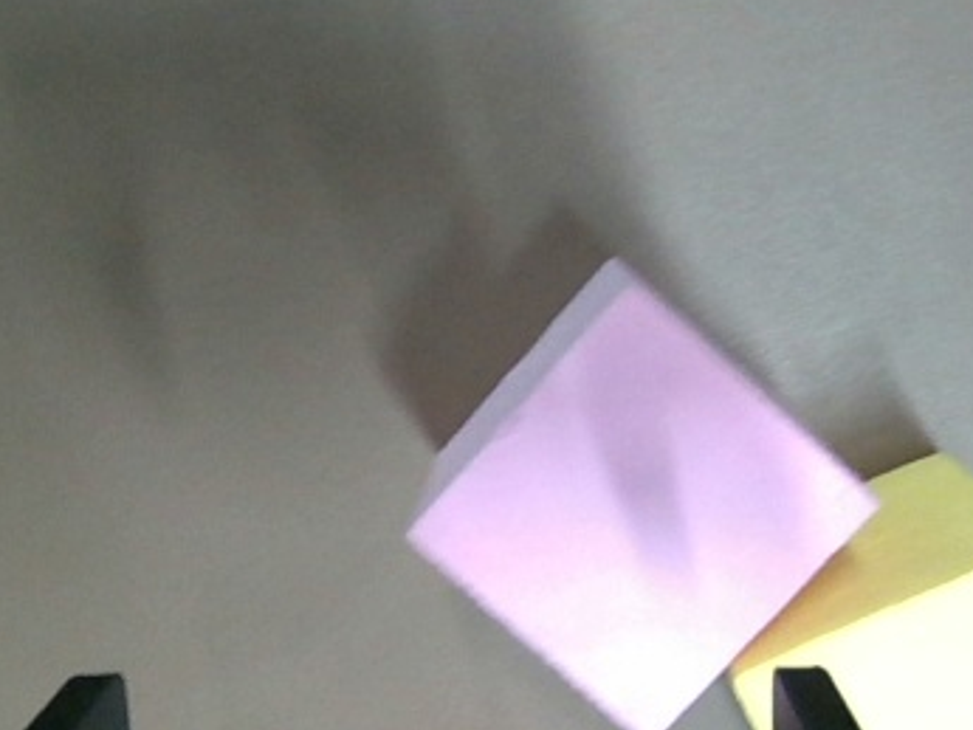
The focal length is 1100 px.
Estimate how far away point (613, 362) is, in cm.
19.3
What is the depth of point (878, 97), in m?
0.240
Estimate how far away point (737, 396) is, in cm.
19.2
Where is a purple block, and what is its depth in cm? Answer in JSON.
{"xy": [627, 505], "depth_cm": 19.5}
